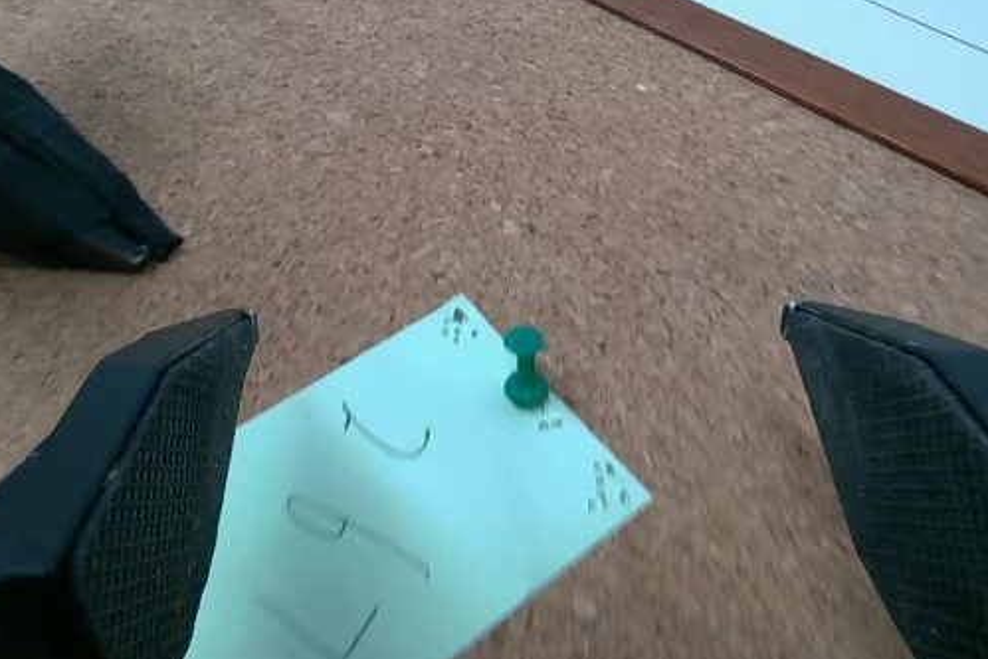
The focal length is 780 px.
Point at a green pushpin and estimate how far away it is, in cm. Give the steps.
Pixel: (527, 367)
Opposite edges: (525, 325), (528, 408)
Size in pixels = √((528 - 525)² + (408 - 325)²) = 83 px
Physical size ≈ 1.4 cm
Depth = focal length · physical size / size in pixels = 780 · 1.4 / 83 = 13.2 cm
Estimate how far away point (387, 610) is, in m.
0.112
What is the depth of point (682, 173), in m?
0.171
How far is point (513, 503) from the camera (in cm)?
12.2
